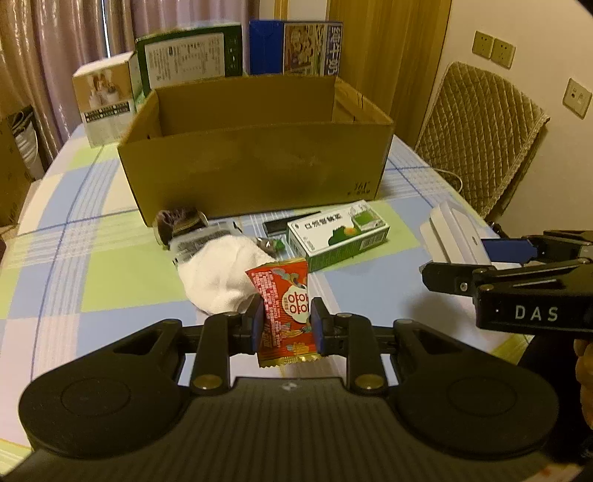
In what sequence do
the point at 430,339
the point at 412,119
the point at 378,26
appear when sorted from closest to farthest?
the point at 430,339 < the point at 378,26 < the point at 412,119

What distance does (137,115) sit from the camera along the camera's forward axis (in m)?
0.308

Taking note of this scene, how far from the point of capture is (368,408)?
51mm

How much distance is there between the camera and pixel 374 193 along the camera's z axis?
398mm

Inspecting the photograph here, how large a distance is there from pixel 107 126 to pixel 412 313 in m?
0.656

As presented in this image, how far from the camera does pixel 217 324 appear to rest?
0.312 ft

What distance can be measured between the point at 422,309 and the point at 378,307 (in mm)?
55

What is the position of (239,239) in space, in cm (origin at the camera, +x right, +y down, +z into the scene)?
(-5.0, 0.4, 27.7)

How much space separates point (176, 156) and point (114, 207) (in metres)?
0.181

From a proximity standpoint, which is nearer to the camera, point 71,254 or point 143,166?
point 143,166

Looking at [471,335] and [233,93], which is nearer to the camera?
[471,335]

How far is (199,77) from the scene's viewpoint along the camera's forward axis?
17.86 inches

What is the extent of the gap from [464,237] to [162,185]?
1.020 ft

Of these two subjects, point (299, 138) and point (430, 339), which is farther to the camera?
point (299, 138)

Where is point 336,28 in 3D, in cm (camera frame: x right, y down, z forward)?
(12.4, -54.9, 57.5)

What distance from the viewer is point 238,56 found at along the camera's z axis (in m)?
0.447

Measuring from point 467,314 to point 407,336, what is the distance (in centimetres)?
26.4

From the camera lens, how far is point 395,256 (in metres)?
0.334

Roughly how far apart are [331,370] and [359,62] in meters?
0.867

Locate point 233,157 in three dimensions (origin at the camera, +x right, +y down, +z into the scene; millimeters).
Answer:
(-63, -88, 299)

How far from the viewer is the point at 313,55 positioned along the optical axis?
0.565 metres

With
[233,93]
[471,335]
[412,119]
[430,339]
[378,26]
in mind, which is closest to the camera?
[430,339]

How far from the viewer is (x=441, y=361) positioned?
62mm
